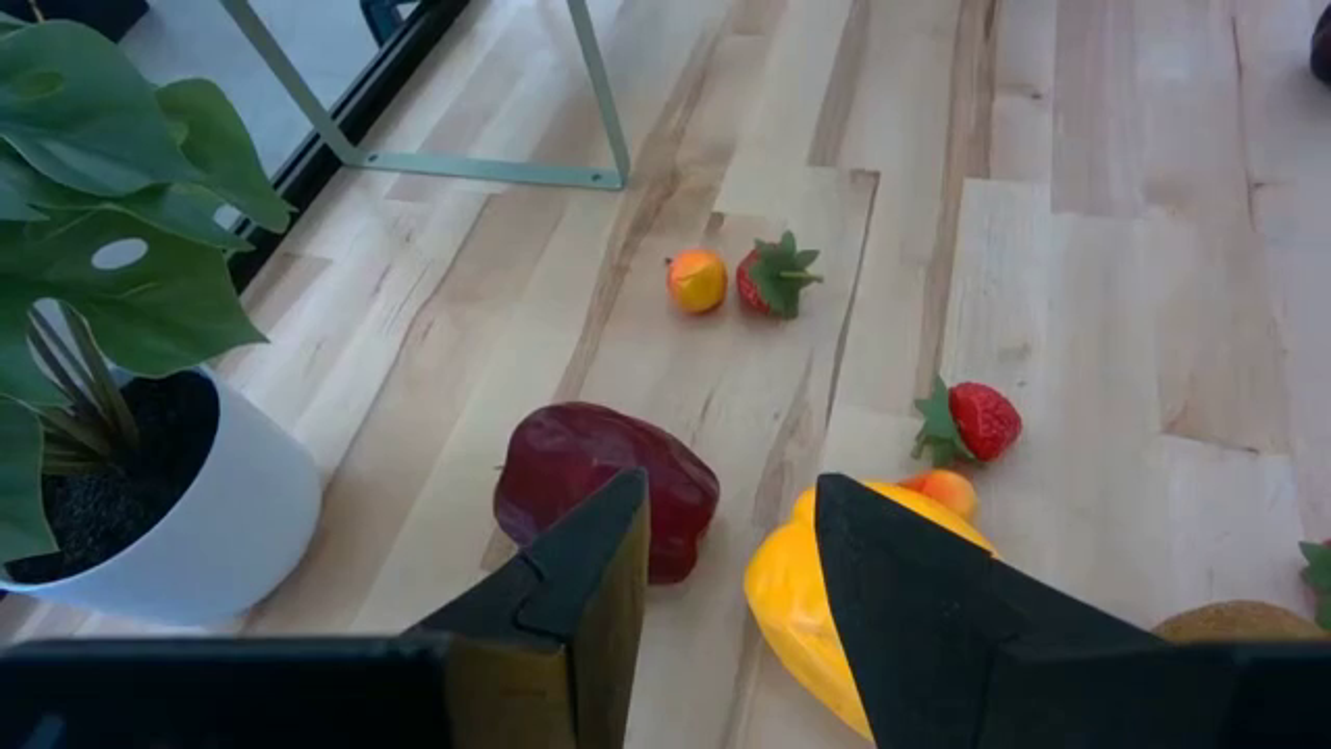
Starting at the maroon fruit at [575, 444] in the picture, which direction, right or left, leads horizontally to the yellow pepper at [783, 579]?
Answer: right
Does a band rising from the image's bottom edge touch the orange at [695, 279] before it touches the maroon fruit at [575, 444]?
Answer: no
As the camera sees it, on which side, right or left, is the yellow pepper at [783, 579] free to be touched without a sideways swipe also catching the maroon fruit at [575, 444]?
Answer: right
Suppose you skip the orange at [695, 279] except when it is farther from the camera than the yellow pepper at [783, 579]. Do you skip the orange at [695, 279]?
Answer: no
